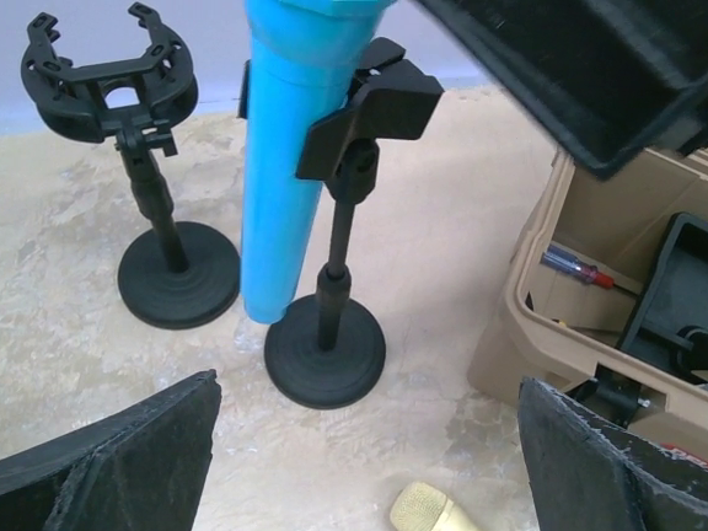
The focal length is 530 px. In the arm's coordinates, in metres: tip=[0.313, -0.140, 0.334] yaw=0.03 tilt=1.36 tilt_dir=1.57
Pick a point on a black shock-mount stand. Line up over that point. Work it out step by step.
Black shock-mount stand: at (181, 261)
Spot straight below the gripper: (322, 523)
Offset right in the picture ≈ -0.141 m
Offset up in the picture ≈ 0.208 m
Picture right, in the arm's axes = (cos(yaw), sin(yaw)) = (cos(0.03), sin(0.03)) = (1.000, 0.030)
Picture up, in the arm's axes = (-sin(yaw), cos(yaw)) = (-0.030, 1.000)
Move = offset right * picture right + offset up * picture up = -0.141 * (1.000, 0.030) + 0.208 * (-0.030, 1.000) = (-0.147, 0.204) m
Goal = tip + move = (0.313, -0.140) + (-0.147, 0.204) = (0.166, 0.064) m
Length of the move = sqrt((-0.147)^2 + 0.204^2) = 0.251 m
Lined up before moving (within 0.02 m)? 0.251 >= 0.02, so no
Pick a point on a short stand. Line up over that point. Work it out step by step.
Short stand: at (326, 343)
Spot straight below the gripper: (322, 523)
Offset right in the picture ≈ -0.008 m
Offset up in the picture ≈ 0.140 m
Picture right, in the arm's axes = (cos(yaw), sin(yaw)) = (cos(0.03), sin(0.03)) = (1.000, 0.030)
Picture up, in the arm's axes = (-sin(yaw), cos(yaw)) = (-0.030, 1.000)
Move = offset right * picture right + offset up * picture up = -0.008 * (1.000, 0.030) + 0.140 * (-0.030, 1.000) = (-0.012, 0.140) m
Goal = tip + move = (0.313, -0.140) + (-0.012, 0.140) = (0.301, 0.000) m
Length of the move = sqrt((-0.012)^2 + 0.140^2) = 0.141 m
Lined up before moving (within 0.02 m)? 0.141 >= 0.02, so no
